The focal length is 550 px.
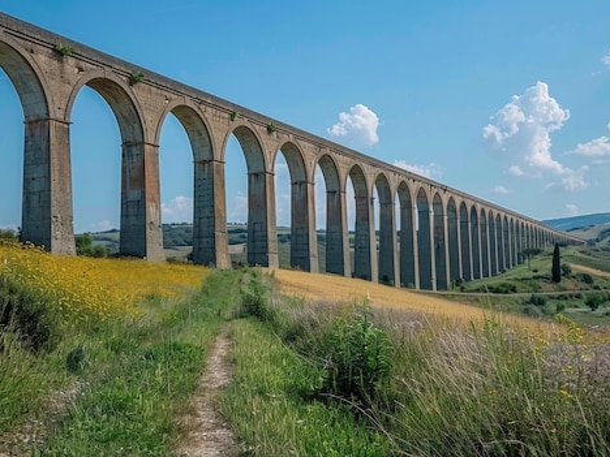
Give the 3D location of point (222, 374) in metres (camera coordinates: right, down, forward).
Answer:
(-0.97, 1.72, 6.51)

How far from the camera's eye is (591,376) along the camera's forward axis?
325 cm

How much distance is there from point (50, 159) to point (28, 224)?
7.68 ft

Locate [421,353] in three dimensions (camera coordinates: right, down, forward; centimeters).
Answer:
(115, 123, 535)

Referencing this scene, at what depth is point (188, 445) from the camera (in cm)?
403

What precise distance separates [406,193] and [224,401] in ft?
145

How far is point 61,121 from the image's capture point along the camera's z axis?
19743 mm

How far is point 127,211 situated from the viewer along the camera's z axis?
929 inches

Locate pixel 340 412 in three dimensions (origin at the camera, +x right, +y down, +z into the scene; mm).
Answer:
(336, 1710, 5095)

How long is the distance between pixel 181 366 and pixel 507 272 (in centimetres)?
7019

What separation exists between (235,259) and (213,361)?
2906cm

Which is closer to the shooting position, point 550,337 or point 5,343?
point 550,337

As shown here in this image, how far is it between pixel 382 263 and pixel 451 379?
40.2m

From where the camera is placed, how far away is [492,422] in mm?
3371

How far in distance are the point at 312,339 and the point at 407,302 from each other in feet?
38.3

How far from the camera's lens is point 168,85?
25029mm

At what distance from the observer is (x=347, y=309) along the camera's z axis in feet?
26.6

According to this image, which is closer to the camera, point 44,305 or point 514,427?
point 514,427

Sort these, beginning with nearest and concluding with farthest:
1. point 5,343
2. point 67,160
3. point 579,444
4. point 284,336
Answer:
1. point 579,444
2. point 5,343
3. point 284,336
4. point 67,160

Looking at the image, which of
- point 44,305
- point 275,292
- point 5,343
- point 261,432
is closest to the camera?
point 261,432

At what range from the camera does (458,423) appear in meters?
3.43

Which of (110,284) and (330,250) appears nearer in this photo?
(110,284)

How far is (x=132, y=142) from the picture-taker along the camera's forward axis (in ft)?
78.0
